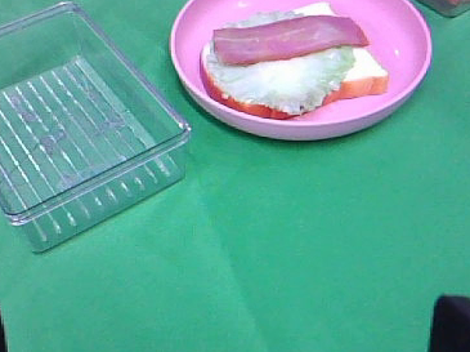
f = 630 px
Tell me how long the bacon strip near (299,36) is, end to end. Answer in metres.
about 0.124m
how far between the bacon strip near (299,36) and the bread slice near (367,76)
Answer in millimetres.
about 65mm
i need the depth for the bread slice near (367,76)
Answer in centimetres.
about 49.7cm
